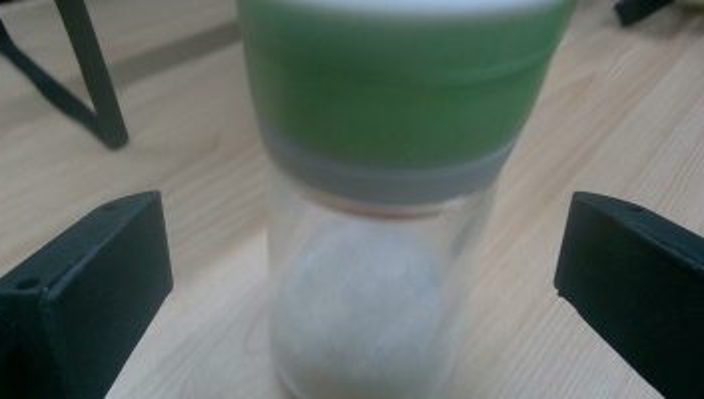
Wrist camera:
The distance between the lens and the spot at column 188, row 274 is 19 cm.
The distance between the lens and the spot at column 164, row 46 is 31 cm.
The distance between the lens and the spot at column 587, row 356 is 18 cm.
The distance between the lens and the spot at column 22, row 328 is 6 cm.
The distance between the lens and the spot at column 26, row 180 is 22 cm.
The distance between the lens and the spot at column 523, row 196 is 24 cm.
